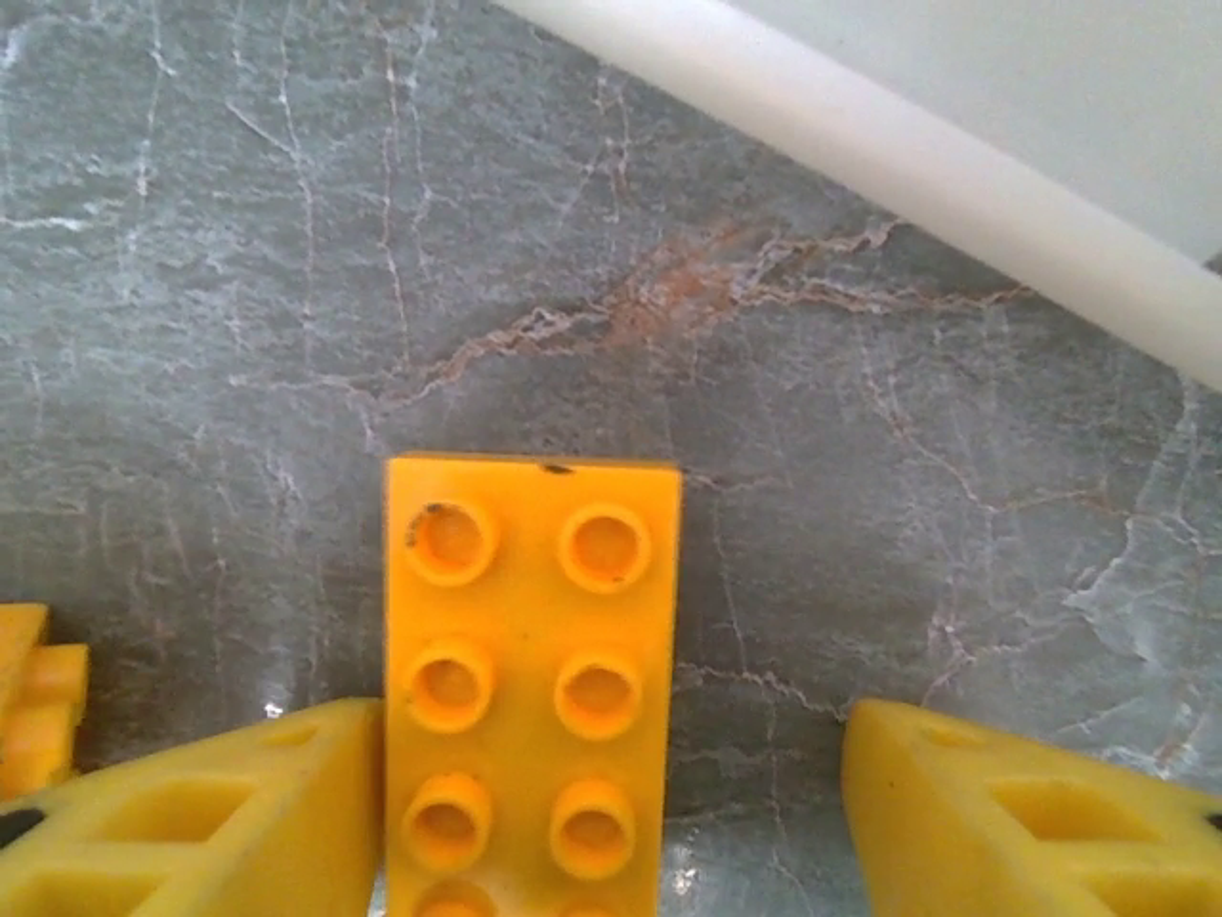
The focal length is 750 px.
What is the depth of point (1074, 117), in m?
0.08
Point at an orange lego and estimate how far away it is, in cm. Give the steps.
Position in the image: (527, 568)
Edge pixels: (386, 685), (669, 685)
Apparent size = 669 - 386 = 283 px
Physical size ≈ 3.0 cm
Distance from the camera = focal length × physical size / apparent size = 750 × 3.0 / 283 = 8.0 cm
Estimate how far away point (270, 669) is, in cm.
9.2
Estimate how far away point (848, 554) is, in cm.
9.0
